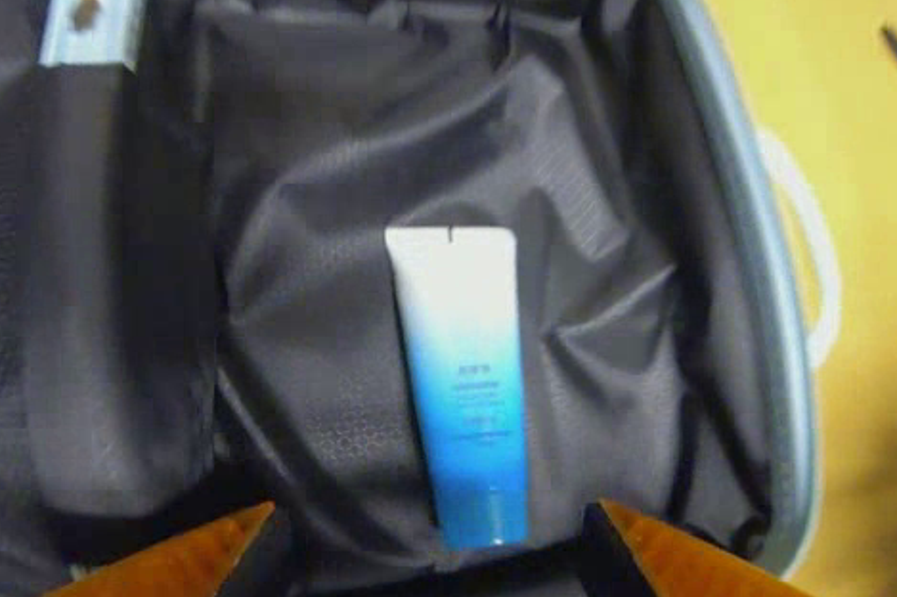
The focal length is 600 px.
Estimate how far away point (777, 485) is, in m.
0.18
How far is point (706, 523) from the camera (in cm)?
20.0
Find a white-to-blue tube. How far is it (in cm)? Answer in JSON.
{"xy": [461, 383], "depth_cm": 20.1}
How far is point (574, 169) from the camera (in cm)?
23.6
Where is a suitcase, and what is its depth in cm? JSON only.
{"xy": [727, 129], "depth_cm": 19.5}
